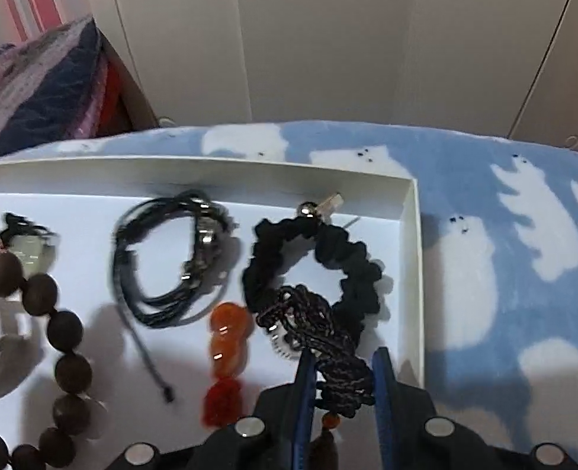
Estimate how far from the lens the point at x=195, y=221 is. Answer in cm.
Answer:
17.2 centimetres
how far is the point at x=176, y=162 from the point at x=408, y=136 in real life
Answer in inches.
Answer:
5.6 inches
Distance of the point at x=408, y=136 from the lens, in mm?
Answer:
221 millimetres
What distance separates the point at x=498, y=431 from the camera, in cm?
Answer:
12.5 centimetres
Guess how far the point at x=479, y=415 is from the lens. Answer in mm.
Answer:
131 millimetres
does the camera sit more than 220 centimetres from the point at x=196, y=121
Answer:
no
